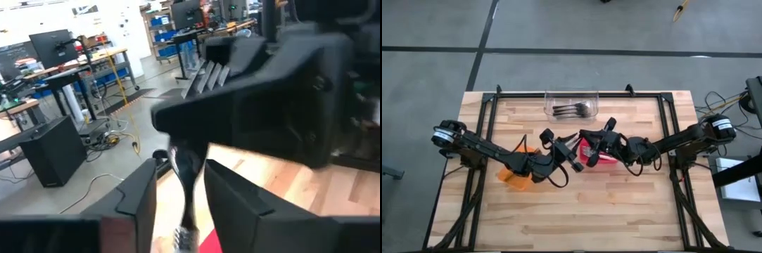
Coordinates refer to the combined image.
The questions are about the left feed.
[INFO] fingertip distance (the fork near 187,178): 0.006 m
